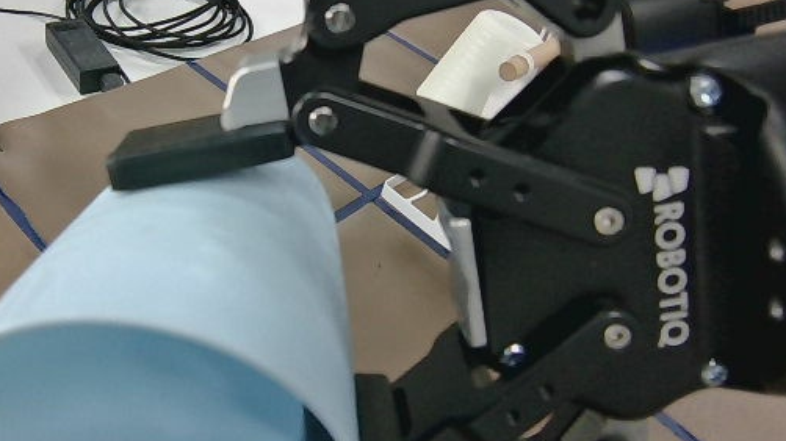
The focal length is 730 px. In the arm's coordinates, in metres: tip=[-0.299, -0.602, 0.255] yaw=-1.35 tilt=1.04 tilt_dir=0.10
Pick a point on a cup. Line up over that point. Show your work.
Cup: pixel (173, 313)
Going straight down, the gripper lands: below the picture
Gap right in the picture ≈ -0.041 m
Gap up in the picture ≈ -0.014 m (measured in the arm's xy plane; from this camera angle, the point appears above the landing spot)
Picture right, in the arm's axes = (cos(yaw), sin(yaw)) = (cos(-1.35), sin(-1.35)) = (0.219, -0.976)
Picture up, in the arm's axes = (-sin(yaw), cos(yaw)) = (0.976, 0.219)
Move = gap right × picture right + gap up × picture up = -0.041 × (0.219, -0.976) + (-0.014) × (0.976, 0.219) = (-0.023, 0.037) m
New position = tip + move = (-0.299, -0.602) + (-0.023, 0.037) = (-0.322, -0.565) m
Distance to move = √((-0.023)² + 0.037²) = 0.044 m
Lined up before the move (within 0.02 m)? 0.044 ≥ 0.02, so no
